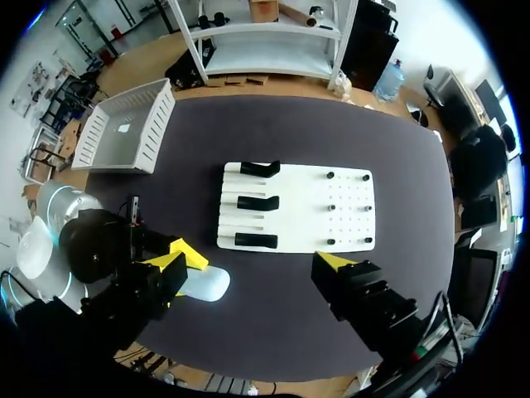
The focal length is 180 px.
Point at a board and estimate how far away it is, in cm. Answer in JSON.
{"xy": [348, 211], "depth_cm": 28.9}
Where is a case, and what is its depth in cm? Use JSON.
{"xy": [208, 284], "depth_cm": 14.2}
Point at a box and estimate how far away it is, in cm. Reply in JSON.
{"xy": [125, 124], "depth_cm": 40.1}
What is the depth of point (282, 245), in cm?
28.8
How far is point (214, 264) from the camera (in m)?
0.29
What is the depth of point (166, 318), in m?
0.27
